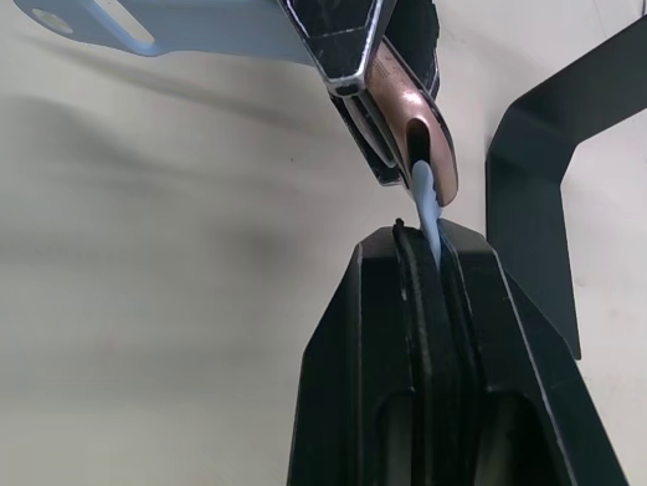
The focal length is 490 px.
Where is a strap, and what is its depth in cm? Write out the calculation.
Pixel: (430, 208)
Edge pixels: (417, 161), (440, 261)
Apparent size = √((440 - 417)² + (261 - 161)²) = 103 px
True size ≈ 1.7 cm
Distance = focal length × true size / apparent size = 490 × 1.7 / 103 = 8.1 cm
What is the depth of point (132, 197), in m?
0.145
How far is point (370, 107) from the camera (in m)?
0.087
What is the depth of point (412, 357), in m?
0.061
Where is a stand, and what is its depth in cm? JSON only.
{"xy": [594, 82], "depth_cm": 22.5}
